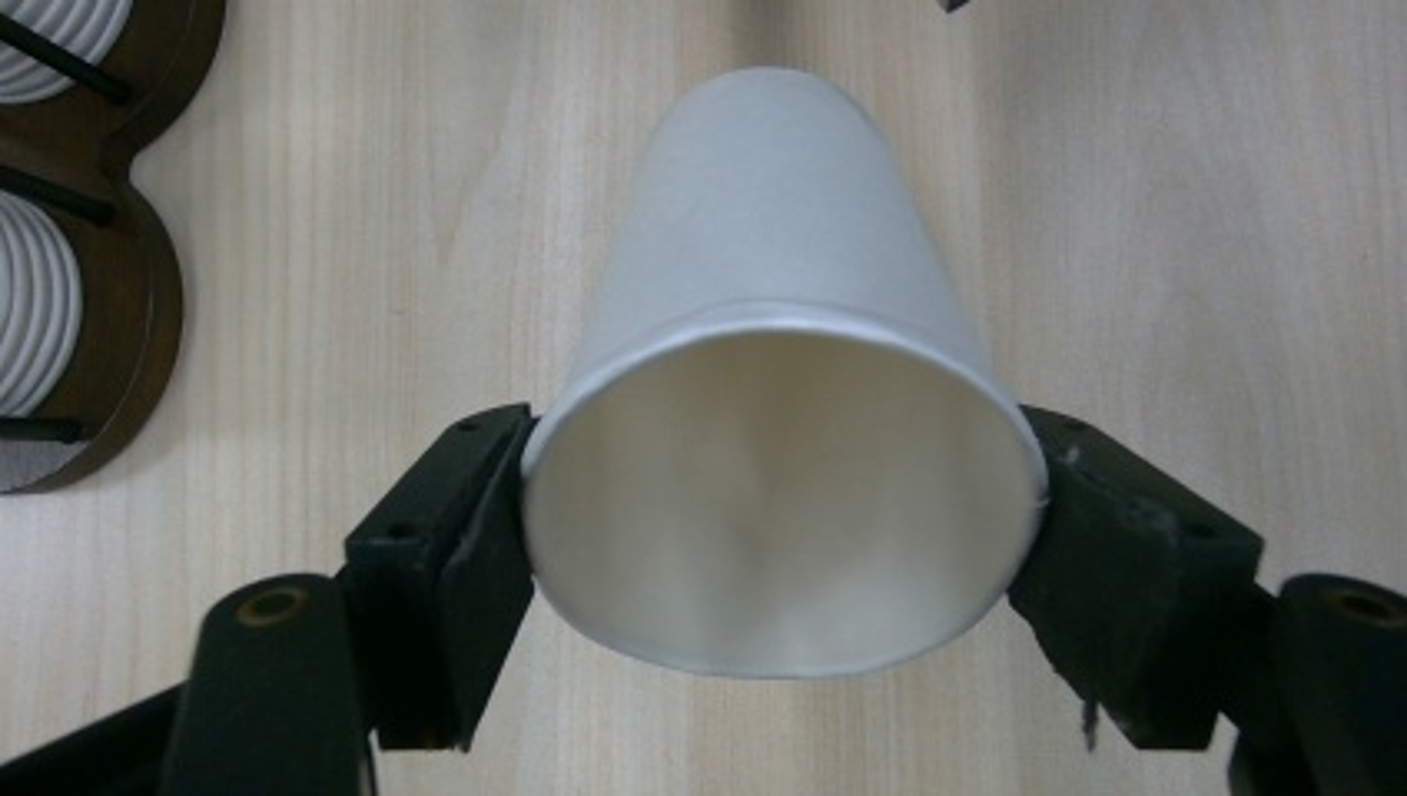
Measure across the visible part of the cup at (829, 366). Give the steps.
Actual span ≈ 7.1 cm
Endpoints: (707, 671), (903, 185)
Span in pixels = √((903 - 707)² + (671 - 185)²) = 524 px
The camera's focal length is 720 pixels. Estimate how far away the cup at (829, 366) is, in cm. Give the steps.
Distance from the camera = focal length · actual span / span in pixels = 720 · 7.1 / 524 = 9.8 cm
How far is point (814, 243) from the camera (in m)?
0.077
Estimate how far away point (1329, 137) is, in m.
0.179
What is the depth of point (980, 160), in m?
0.190
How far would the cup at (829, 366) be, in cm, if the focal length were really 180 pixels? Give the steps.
Distance from the camera = focal length · actual span / span in pixels = 180 · 7.1 / 524 = 2.4 cm
